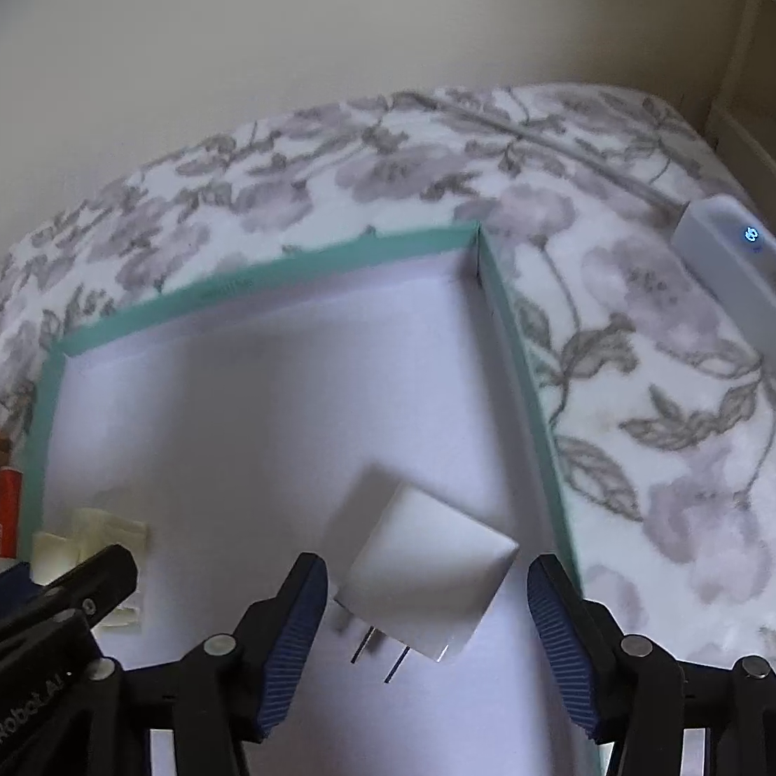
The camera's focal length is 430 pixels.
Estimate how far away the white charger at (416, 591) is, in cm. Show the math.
Physical size ~ 4.0 cm
Edges: (356, 556), (476, 626)
Apparent size = sqrt((476 - 356)**2 + (626 - 556)**2) = 139 px
Distance from the camera = focal length * physical size / apparent size = 430 * 4.0 / 139 = 12.4 cm
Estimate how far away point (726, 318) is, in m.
0.173
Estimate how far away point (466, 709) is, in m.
0.129
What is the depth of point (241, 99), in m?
0.255
